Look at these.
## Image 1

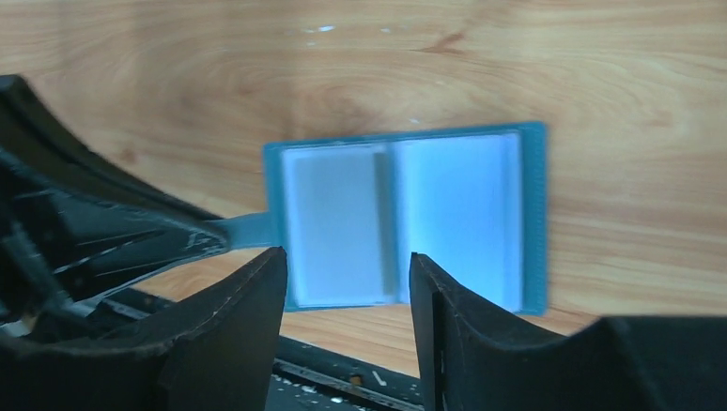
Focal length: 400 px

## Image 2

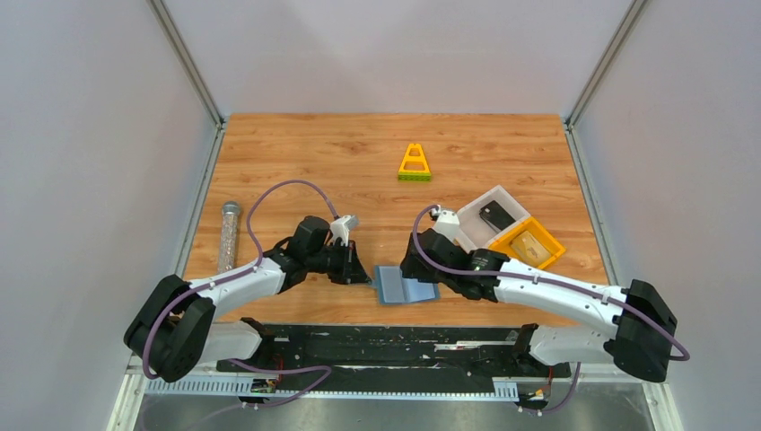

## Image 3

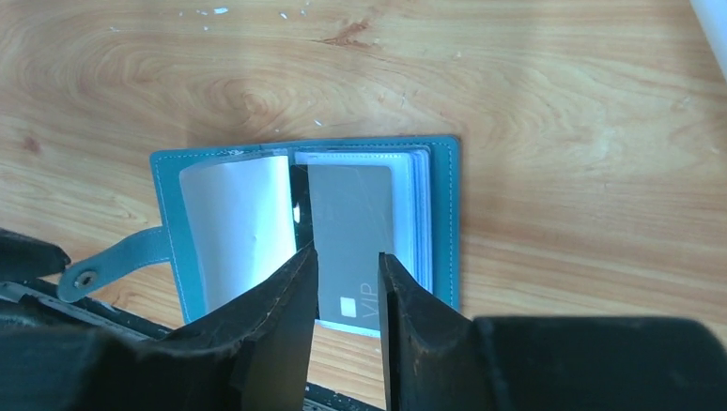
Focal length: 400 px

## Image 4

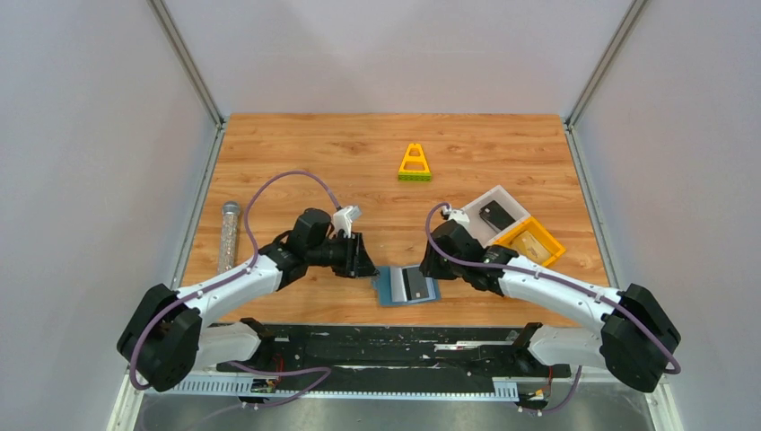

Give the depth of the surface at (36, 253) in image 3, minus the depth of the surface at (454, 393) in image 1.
94 millimeters
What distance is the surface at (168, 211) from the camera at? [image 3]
around 213 millimeters
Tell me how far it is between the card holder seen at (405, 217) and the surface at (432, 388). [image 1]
around 138 millimeters
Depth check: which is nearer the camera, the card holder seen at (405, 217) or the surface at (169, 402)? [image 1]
the surface at (169, 402)
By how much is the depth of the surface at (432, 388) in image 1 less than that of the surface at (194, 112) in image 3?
135 millimeters
